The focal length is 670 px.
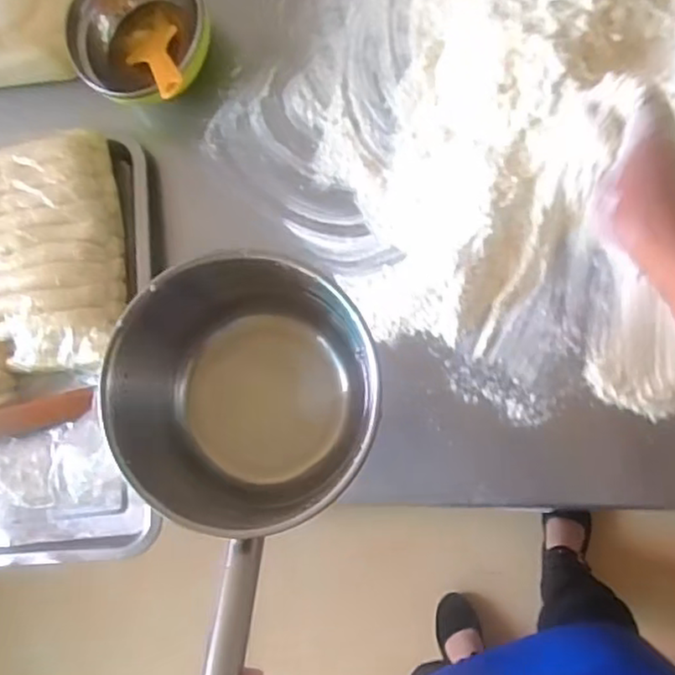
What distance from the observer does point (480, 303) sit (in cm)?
61.4

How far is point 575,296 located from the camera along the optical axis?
1.963 ft

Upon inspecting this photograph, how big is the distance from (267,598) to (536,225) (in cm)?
94.4

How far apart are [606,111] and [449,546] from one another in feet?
3.511

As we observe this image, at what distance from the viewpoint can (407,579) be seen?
1.335 meters

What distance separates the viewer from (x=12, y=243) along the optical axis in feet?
2.312

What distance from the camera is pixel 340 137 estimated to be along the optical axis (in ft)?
2.252

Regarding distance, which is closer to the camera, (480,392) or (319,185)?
(480,392)

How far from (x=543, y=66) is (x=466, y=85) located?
0.283ft

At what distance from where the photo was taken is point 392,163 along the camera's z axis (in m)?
0.667

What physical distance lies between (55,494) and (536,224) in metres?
0.525

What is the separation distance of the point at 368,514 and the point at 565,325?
861mm

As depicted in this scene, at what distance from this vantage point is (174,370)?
19.41 inches

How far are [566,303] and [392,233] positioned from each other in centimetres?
17.7

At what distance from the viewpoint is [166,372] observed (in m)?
0.491

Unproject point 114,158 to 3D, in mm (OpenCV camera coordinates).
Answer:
(-220, -172, 729)

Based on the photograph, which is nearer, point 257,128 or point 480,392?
point 480,392

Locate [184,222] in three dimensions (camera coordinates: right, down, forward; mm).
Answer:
(-152, -109, 722)

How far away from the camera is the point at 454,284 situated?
0.607 metres

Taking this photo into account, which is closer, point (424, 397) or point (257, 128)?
point (424, 397)

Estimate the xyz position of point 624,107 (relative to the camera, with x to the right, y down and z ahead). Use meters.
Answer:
(0.192, -0.147, 0.451)
